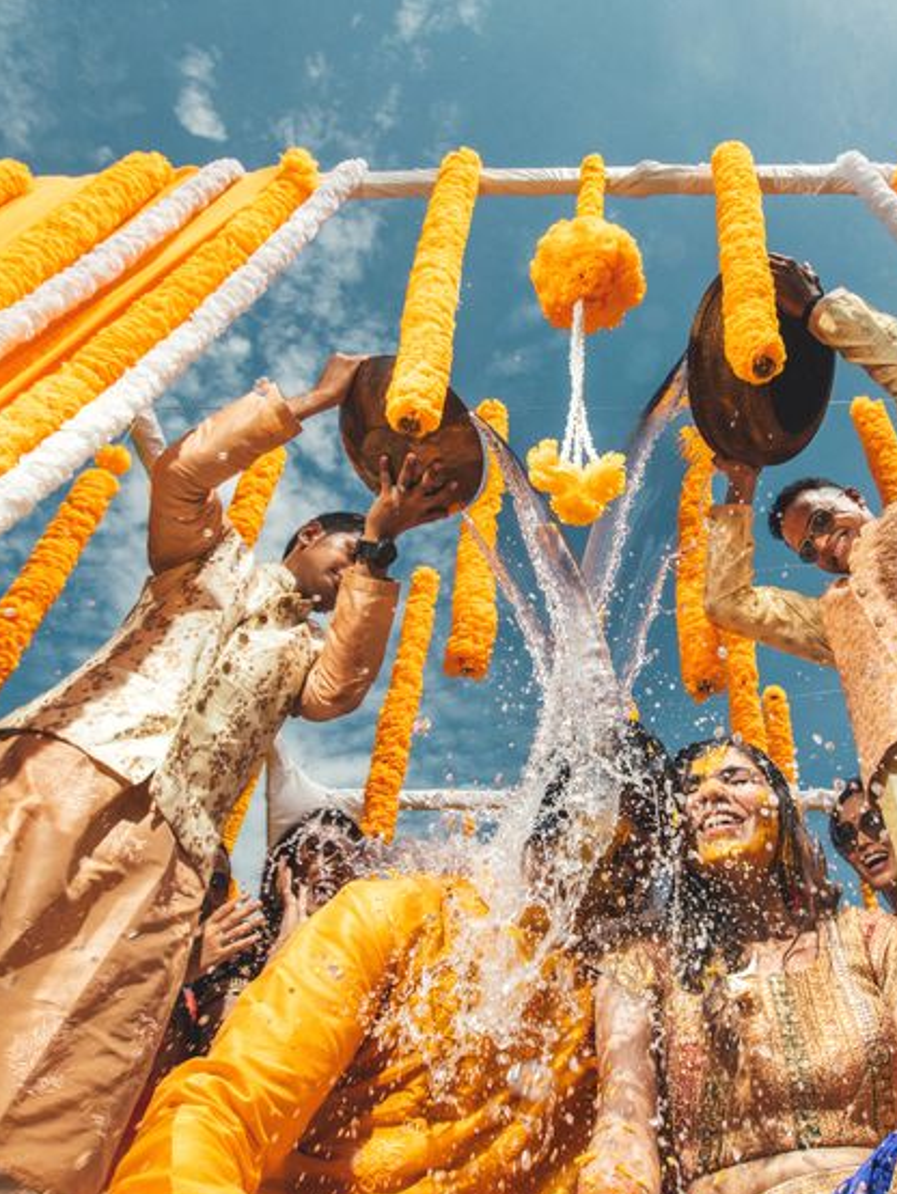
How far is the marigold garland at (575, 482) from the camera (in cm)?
268.0
